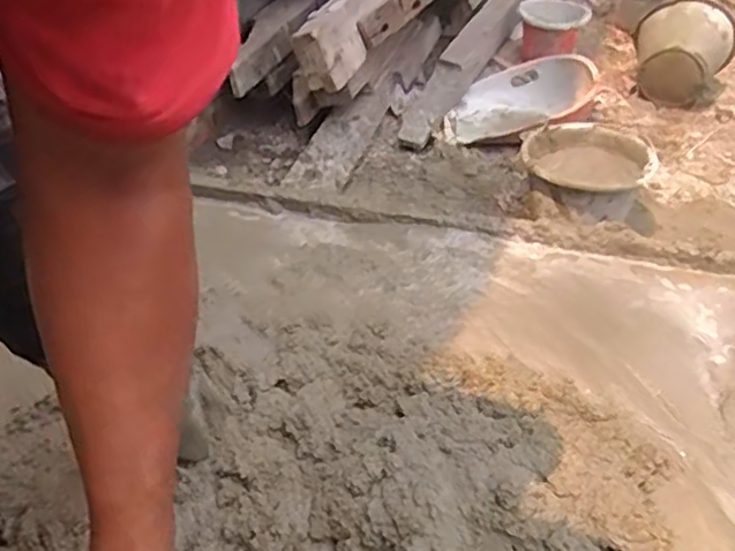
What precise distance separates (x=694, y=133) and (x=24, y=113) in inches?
77.85

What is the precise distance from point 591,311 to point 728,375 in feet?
0.86

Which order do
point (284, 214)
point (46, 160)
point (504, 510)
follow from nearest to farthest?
point (46, 160)
point (504, 510)
point (284, 214)

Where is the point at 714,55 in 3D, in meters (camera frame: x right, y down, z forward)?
(1.029, -0.642, 2.056)

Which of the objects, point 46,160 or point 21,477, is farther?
point 21,477

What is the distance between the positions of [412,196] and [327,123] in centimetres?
29.3

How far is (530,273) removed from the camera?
1.32 meters

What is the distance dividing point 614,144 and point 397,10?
2.293ft

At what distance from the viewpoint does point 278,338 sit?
3.674 feet

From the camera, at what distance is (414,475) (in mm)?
832

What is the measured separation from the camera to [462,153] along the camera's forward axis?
184.8 centimetres

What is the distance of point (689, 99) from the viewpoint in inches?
80.51

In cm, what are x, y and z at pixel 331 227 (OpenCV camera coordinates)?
(-7.0, -9.5, 146.6)

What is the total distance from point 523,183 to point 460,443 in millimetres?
992

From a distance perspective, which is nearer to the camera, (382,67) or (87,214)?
(87,214)

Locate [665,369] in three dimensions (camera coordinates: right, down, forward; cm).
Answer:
(51.1, 16.0, 113.3)

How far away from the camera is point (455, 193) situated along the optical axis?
69.27 inches

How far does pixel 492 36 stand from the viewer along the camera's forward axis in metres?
2.33

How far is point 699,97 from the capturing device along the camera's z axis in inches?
79.98

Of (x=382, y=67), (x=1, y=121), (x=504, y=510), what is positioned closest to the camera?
(x=1, y=121)

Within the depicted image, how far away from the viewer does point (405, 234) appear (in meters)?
1.43

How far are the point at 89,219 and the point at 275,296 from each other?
0.88 metres
